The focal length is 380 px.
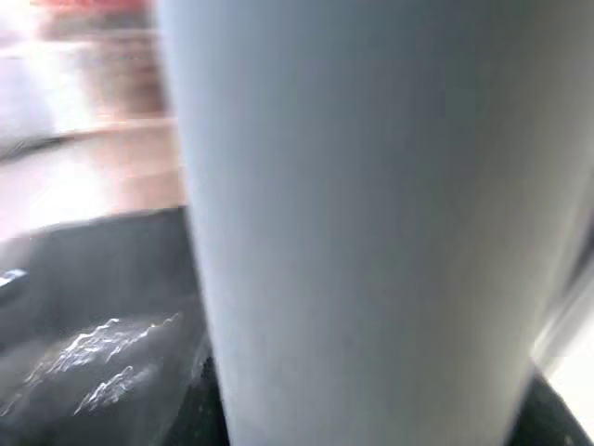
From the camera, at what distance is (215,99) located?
1.82 inches

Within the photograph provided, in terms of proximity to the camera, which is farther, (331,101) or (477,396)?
(477,396)

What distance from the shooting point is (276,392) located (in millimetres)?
62

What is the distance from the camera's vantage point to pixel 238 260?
56 mm

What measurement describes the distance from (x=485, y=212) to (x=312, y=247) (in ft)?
0.069

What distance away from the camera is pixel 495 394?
0.062m

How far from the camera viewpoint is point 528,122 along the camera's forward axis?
0.041m

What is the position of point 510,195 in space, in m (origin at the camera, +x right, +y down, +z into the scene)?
(0.025, -0.003, 0.044)

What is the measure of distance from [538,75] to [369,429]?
5.5 cm

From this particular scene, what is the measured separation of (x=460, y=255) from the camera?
46 millimetres

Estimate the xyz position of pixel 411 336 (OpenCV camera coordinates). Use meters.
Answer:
(0.016, 0.016, 0.051)

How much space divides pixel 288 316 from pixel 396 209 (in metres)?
0.022

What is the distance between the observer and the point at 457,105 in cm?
3.9

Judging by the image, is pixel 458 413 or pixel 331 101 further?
pixel 458 413

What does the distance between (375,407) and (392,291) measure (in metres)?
0.023

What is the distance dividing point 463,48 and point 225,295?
0.047 m

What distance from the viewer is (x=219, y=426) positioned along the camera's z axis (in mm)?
65

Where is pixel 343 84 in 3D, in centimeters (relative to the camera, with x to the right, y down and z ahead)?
(0.5, -1.4, 3.9)

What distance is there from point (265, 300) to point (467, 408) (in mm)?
38

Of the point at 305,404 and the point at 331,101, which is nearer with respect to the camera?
the point at 331,101

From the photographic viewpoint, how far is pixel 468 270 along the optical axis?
0.155 ft
